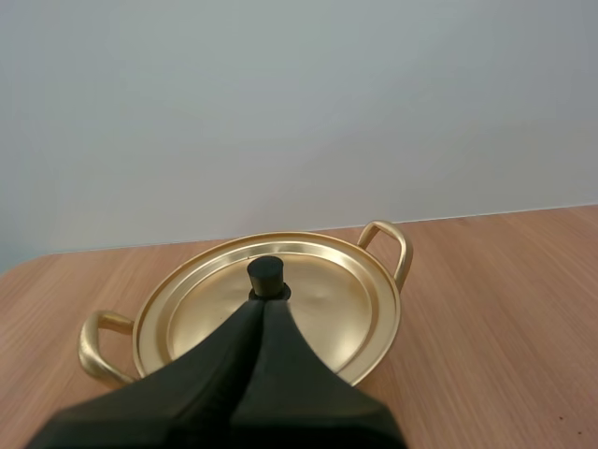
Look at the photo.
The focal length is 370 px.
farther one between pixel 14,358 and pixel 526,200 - pixel 526,200
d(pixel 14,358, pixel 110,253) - 6 inches
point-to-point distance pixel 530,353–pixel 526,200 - 9 inches
